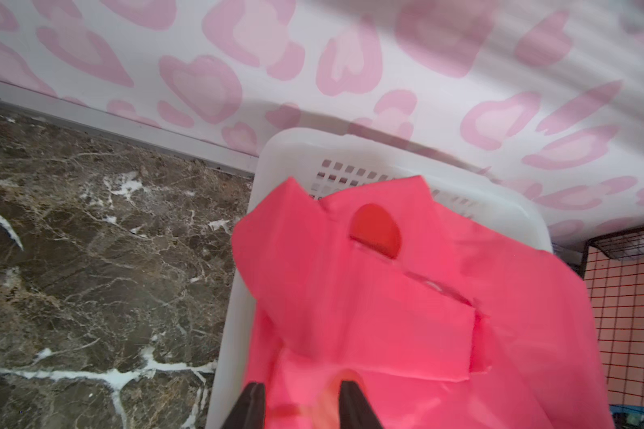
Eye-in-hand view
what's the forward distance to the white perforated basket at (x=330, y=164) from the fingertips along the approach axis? 180 mm
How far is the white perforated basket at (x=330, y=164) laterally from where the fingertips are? Right 24 mm
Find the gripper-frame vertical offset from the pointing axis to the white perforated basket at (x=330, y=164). Up 37 mm
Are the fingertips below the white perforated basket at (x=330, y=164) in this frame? Yes
